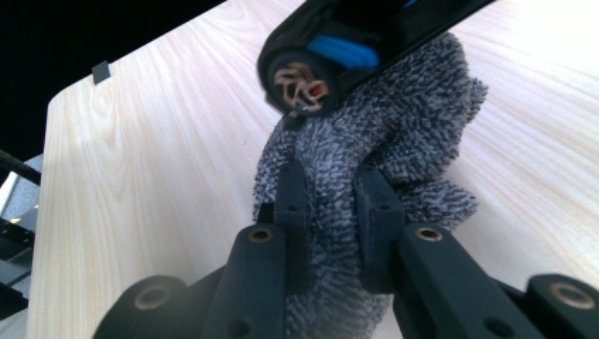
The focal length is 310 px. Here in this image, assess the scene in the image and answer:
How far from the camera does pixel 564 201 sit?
14.8 centimetres

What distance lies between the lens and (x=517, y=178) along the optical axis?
161mm

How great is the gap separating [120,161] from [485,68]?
295 millimetres

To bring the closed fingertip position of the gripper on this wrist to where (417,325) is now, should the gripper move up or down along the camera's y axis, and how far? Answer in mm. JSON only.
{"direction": "down", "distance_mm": 25}

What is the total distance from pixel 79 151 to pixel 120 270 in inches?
6.19

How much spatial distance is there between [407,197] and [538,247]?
9.1 cm

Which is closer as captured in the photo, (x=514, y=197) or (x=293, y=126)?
(x=293, y=126)

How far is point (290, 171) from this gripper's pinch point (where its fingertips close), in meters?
0.024

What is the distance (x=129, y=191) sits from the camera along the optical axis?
0.239 m

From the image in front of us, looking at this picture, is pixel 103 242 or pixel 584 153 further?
pixel 103 242

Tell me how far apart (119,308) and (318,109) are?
2.73 inches

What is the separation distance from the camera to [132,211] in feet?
0.739

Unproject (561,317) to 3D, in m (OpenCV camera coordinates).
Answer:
(0.040, 0.023, 0.047)

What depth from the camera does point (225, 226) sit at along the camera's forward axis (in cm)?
19.4

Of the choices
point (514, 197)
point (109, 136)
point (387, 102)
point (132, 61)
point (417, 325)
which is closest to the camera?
point (417, 325)

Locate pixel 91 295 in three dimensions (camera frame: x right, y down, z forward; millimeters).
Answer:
(-131, 80, 191)

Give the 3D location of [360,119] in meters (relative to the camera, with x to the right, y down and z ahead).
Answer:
(0.018, -0.015, 0.090)

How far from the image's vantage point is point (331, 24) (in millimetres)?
72

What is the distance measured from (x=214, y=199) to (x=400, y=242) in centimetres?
16.2

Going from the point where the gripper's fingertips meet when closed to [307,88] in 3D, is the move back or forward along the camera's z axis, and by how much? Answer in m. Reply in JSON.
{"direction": "back", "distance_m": 0.025}

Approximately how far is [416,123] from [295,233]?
4.8 centimetres

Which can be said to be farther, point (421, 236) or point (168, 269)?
point (168, 269)

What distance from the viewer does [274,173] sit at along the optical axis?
3.92 inches

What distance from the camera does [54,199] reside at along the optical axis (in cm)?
25.9

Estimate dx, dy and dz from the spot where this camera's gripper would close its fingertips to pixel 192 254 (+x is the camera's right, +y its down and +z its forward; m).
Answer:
(-0.074, 0.046, 0.076)

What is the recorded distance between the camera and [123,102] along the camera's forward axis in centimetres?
32.3

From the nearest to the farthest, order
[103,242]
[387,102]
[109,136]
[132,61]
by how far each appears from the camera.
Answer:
[387,102] < [103,242] < [109,136] < [132,61]
